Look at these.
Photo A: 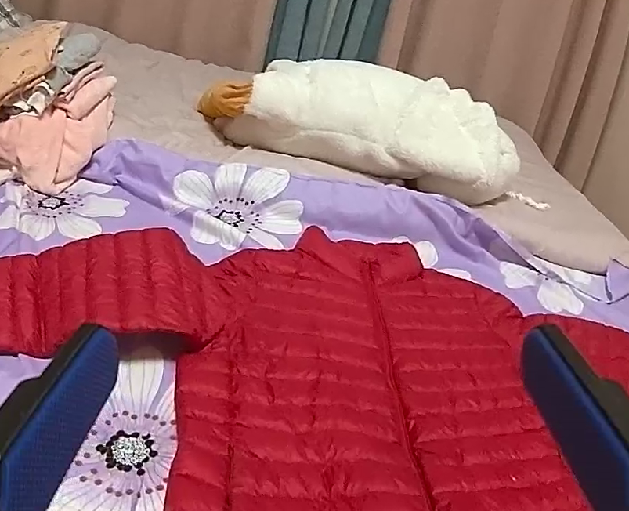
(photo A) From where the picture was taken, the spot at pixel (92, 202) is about 0.74 m away.
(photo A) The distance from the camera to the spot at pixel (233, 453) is 0.39 m.
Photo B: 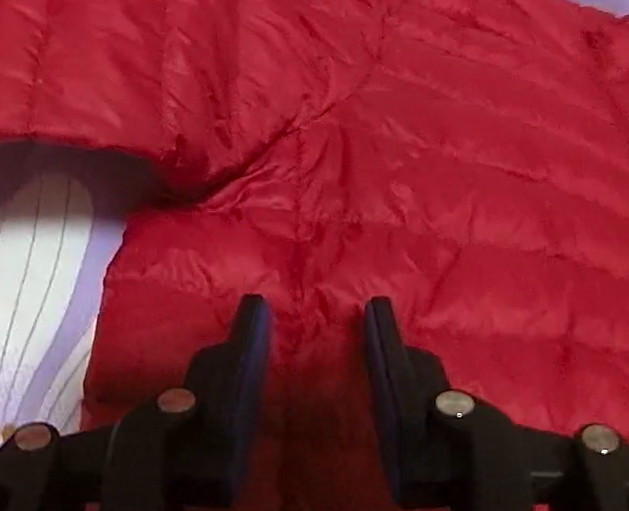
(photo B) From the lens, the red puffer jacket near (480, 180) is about 0.17 m away.
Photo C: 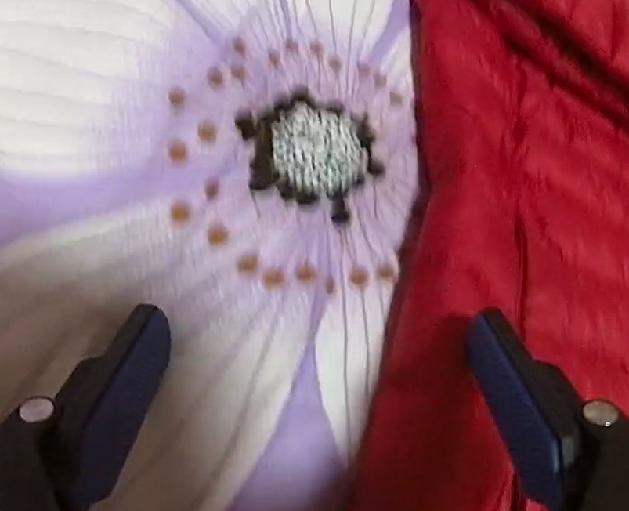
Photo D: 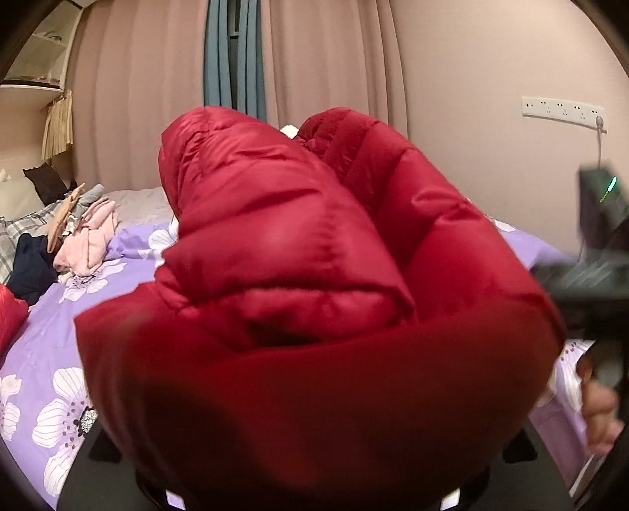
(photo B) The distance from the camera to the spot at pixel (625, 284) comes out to 0.16 m.
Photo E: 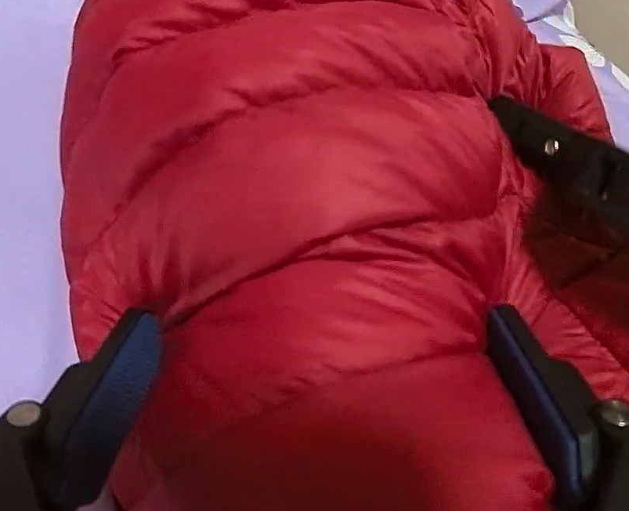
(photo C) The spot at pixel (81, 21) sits 0.13 m from the camera.
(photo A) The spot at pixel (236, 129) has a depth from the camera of 0.95 m.
